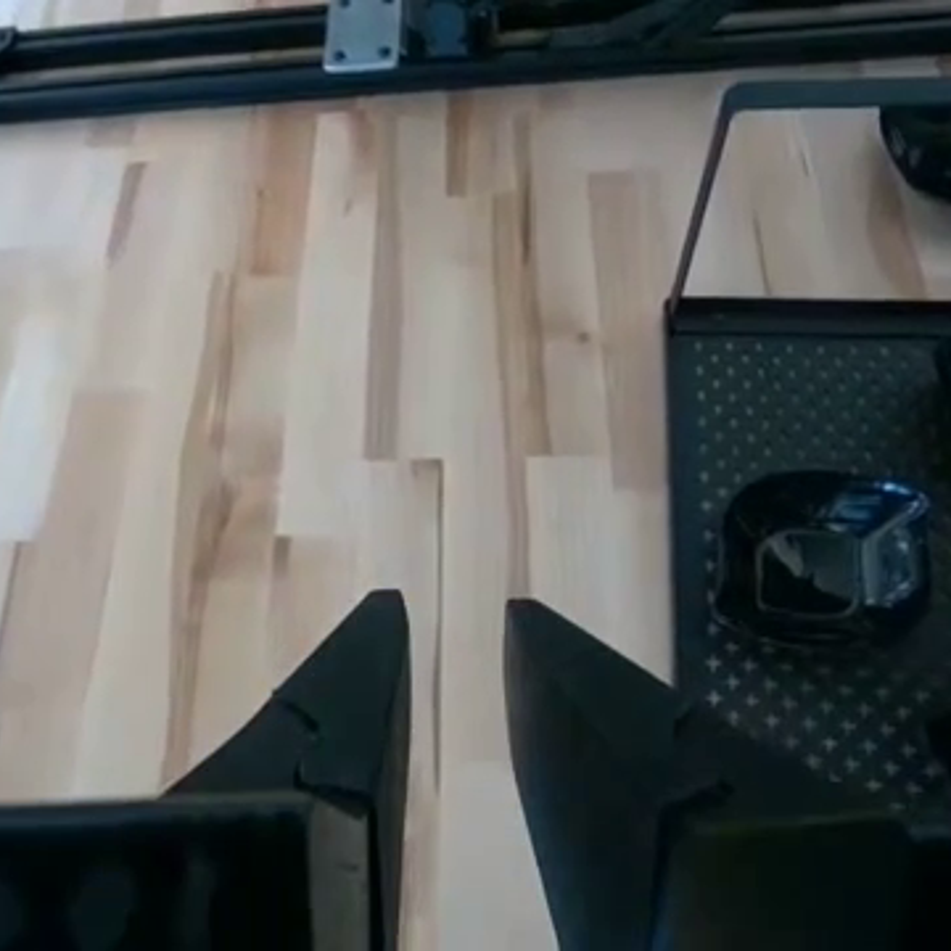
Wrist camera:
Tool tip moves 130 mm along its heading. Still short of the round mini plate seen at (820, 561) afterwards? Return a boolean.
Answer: True
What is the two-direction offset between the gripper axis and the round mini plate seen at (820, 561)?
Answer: Right by 18.3 cm / down by 10.7 cm.
